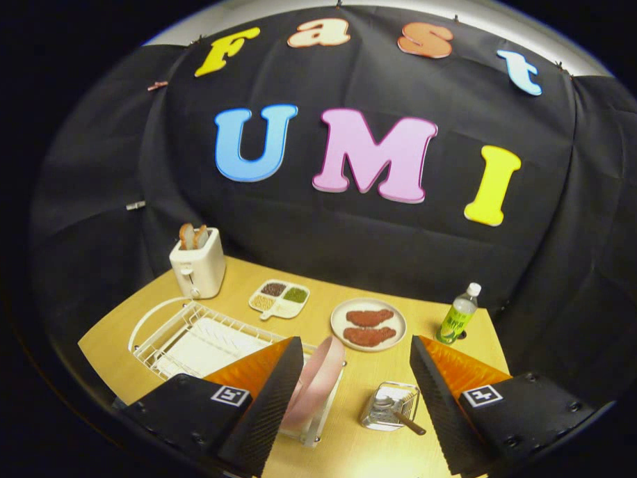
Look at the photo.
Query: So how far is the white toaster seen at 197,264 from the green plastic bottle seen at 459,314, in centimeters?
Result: about 64 centimeters
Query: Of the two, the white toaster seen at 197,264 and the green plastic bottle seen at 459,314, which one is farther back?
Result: the white toaster
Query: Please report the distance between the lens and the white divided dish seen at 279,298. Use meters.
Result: about 0.61 meters
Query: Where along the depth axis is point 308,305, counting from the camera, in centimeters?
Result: about 60 centimeters
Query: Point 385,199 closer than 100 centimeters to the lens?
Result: yes
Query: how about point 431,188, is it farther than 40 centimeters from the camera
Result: yes
